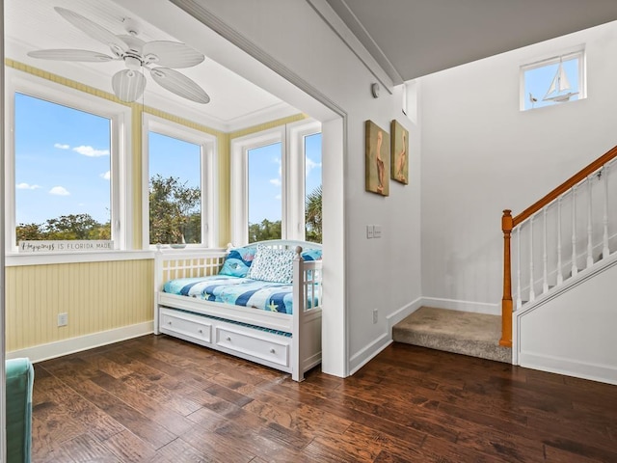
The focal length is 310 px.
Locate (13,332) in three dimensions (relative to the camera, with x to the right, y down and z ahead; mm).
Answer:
(-2418, 824, 2574)

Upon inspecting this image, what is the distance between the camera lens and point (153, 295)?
139 inches

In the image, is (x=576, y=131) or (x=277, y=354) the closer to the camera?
(x=277, y=354)

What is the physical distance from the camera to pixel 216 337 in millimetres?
2893

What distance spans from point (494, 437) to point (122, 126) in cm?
403

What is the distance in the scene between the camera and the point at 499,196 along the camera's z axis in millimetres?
3553

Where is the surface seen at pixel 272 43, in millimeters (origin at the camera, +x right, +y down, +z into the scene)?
(-192, -998, 1675)

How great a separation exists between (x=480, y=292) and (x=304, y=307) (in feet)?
7.82

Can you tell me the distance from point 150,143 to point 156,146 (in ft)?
0.25

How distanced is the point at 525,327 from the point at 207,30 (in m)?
2.96

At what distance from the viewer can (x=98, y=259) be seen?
3078 millimetres

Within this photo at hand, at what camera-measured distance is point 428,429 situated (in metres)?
1.70

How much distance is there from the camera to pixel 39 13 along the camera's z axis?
229 cm

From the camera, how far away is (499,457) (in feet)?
4.89

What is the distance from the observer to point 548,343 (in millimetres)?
2441

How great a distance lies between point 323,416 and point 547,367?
1.85 m

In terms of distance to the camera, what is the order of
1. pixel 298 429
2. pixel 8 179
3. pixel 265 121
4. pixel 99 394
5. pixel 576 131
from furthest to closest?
pixel 265 121 → pixel 576 131 → pixel 8 179 → pixel 99 394 → pixel 298 429

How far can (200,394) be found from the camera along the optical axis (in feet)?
6.87

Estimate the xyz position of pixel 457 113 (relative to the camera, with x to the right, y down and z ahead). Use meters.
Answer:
(1.79, -1.42, 3.79)

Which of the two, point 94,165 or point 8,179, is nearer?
point 8,179

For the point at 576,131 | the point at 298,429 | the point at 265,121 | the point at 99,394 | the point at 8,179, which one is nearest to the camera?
the point at 298,429

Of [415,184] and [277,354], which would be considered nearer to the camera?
[277,354]

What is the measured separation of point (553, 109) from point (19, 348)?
5456 millimetres
